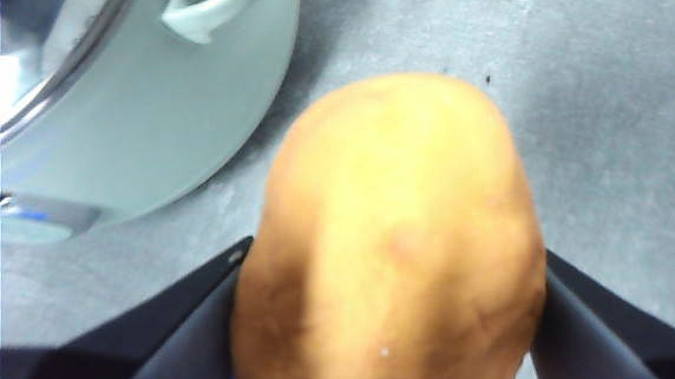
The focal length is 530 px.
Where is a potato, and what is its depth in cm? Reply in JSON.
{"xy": [390, 243], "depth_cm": 8.3}
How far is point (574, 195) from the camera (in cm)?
26.7
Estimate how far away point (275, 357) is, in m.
0.09
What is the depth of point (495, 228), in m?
0.09
